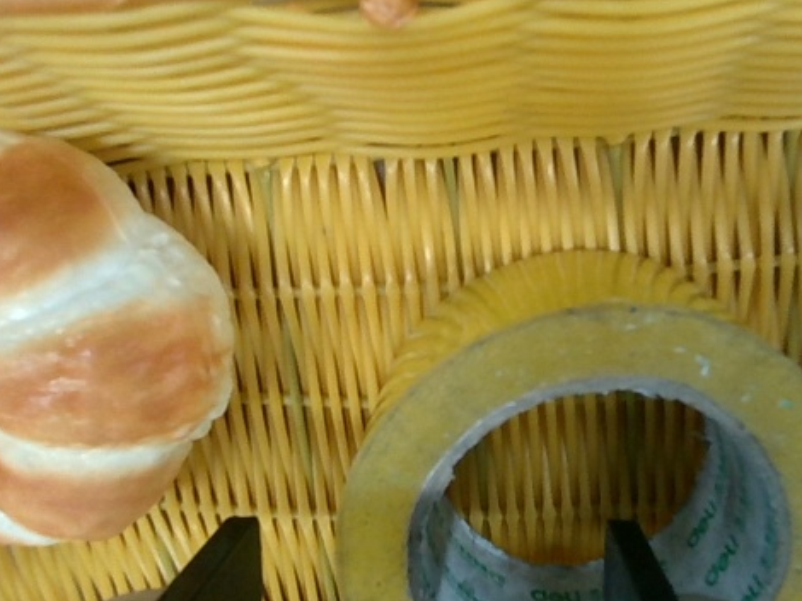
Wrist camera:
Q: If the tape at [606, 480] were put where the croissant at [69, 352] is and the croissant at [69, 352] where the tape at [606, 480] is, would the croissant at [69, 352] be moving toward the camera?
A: no
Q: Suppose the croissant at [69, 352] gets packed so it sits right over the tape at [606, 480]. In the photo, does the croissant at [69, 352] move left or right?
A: right
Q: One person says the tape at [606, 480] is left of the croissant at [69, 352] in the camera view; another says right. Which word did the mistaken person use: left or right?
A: left
